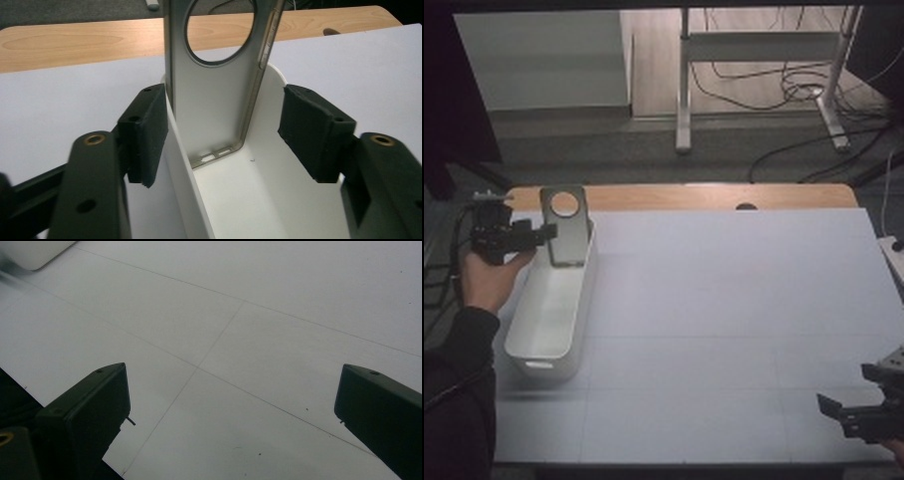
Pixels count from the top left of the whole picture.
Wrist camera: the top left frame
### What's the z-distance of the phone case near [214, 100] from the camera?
Depth: 175 mm.

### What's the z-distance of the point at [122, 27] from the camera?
Depth: 316 mm.

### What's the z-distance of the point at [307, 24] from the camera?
Depth: 436 mm.

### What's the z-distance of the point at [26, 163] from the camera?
Depth: 182 mm.

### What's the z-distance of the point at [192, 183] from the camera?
Depth: 99 mm.

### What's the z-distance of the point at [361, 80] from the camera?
Depth: 350 mm.

